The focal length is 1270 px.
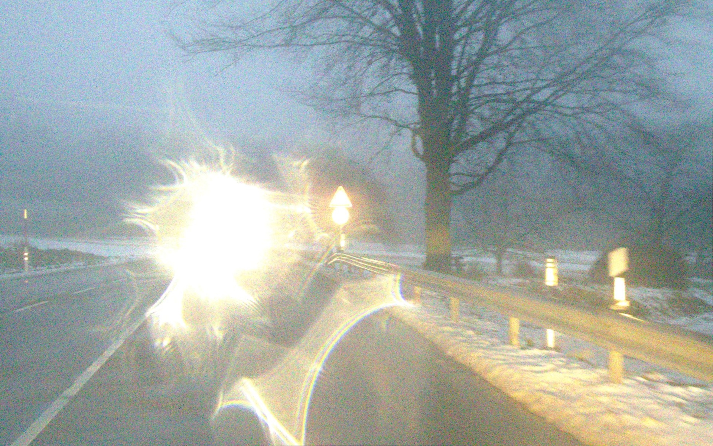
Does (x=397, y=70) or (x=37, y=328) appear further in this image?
(x=397, y=70)

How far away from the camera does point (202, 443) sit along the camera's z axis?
8.83 metres

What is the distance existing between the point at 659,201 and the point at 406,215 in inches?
1400

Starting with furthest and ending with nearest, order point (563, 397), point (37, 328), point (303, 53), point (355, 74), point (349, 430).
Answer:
point (303, 53)
point (355, 74)
point (37, 328)
point (563, 397)
point (349, 430)

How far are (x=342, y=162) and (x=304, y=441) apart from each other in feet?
122

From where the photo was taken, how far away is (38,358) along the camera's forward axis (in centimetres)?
1416

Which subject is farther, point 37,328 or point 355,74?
point 355,74

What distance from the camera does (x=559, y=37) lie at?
2803cm

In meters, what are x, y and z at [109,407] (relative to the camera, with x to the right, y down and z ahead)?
(-2.02, 1.54, 10.49)

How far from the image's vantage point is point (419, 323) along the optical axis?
18.4 meters

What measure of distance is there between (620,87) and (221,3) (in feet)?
29.8

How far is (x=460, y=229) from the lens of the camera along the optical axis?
1149 inches

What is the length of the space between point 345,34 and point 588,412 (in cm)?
1998

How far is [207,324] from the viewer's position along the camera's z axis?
1886cm

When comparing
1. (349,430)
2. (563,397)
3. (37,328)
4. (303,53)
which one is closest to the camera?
(349,430)

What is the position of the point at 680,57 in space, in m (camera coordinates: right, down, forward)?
(7.49, -3.67, 29.17)

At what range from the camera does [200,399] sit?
10.9 metres

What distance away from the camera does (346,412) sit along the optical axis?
10160mm

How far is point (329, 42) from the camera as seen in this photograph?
28158mm

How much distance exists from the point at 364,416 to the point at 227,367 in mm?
3481

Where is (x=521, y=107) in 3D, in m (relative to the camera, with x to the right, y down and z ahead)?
(3.39, -2.21, 25.68)

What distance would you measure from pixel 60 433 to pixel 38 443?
475 mm

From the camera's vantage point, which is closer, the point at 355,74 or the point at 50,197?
the point at 355,74
